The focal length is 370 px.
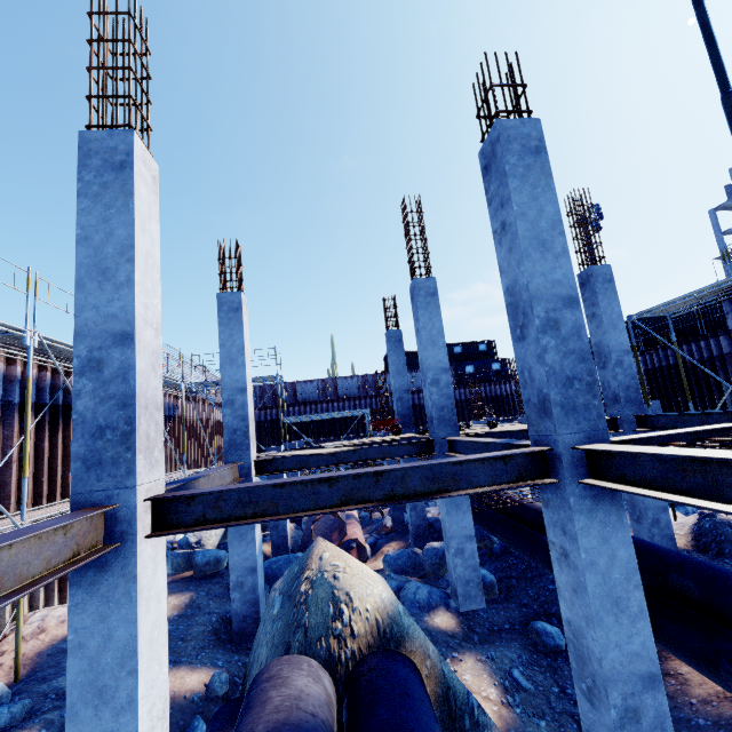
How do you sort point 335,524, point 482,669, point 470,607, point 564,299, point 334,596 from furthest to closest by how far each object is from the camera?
point 335,524 → point 470,607 → point 482,669 → point 334,596 → point 564,299

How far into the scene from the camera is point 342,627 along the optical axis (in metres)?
4.72

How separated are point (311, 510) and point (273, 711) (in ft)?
5.44

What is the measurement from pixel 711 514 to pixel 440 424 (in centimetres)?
770

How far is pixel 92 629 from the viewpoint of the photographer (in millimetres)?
3348

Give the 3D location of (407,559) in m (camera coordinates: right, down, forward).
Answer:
(1.45, 6.72, 12.70)

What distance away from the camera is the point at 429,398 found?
30.0 feet

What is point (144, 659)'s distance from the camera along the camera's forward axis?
3.45 m

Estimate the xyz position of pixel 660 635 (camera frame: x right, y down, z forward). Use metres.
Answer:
(4.31, 3.94, 5.35)

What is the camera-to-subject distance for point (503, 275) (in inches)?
192

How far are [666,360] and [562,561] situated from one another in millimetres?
23702

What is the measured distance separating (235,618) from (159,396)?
626cm

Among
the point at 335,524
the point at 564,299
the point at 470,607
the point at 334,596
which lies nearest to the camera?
the point at 564,299

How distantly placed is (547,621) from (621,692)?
5.93 meters

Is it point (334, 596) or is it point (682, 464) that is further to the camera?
point (334, 596)

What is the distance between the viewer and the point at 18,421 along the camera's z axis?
30.8ft

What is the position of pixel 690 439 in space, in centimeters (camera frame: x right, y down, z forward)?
(394, 90, 445)

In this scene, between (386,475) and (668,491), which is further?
(386,475)

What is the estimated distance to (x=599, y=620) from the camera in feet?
12.3

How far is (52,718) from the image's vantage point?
557 centimetres

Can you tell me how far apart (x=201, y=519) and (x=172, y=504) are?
35 cm

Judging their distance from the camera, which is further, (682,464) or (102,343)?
(102,343)

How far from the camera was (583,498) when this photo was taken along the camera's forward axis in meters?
3.94
